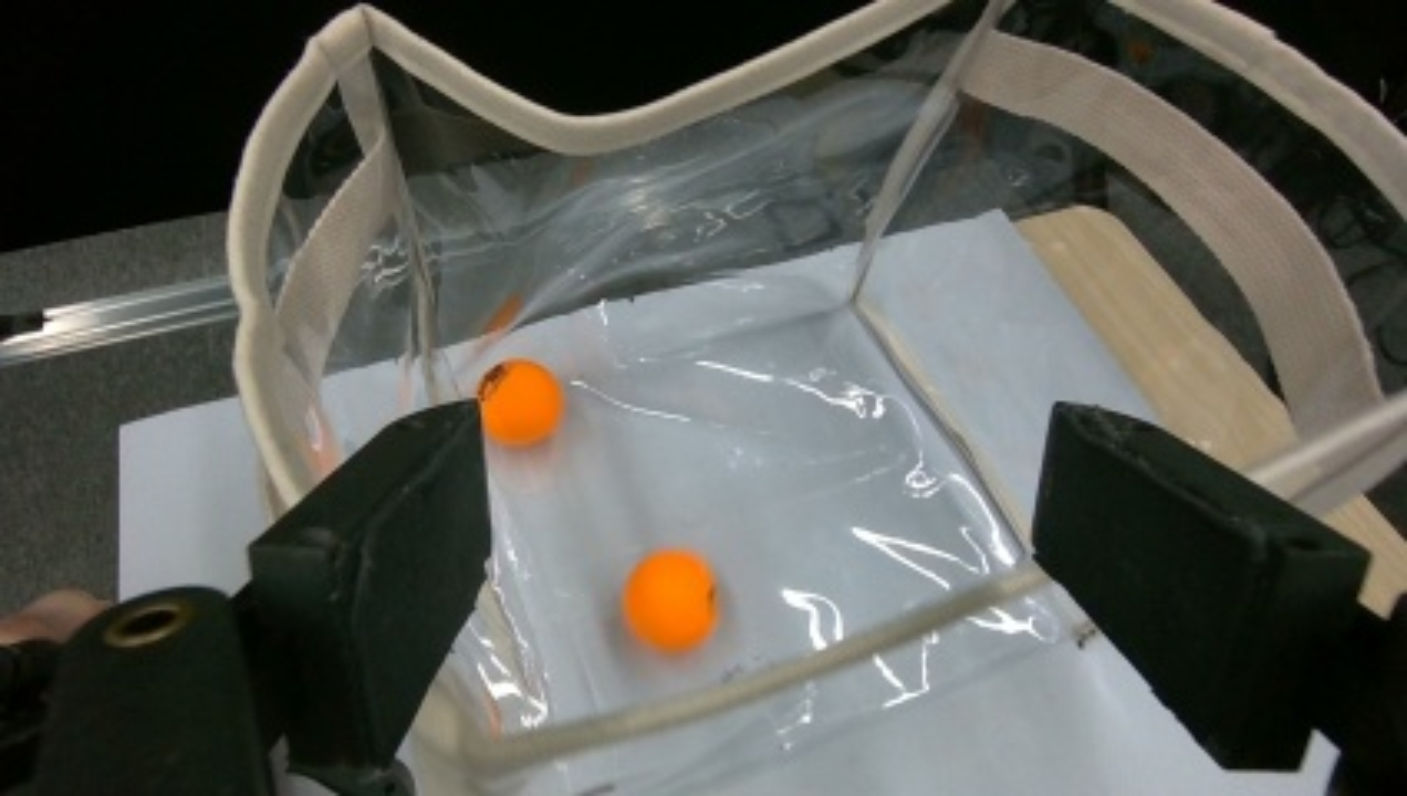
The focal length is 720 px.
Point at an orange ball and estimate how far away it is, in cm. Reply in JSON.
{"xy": [671, 592], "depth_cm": 28.6}
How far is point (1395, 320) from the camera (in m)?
0.19
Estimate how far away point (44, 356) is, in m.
1.12
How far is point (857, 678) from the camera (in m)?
0.31
